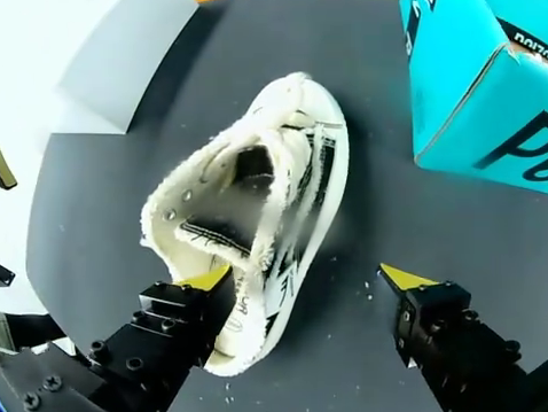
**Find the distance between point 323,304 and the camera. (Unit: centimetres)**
19.4 cm

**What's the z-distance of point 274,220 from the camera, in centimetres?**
12.3 cm

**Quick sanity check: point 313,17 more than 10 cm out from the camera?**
yes

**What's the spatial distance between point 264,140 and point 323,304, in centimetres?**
14.3 cm

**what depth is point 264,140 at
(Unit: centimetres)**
14.2 cm

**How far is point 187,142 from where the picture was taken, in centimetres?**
26.4 cm

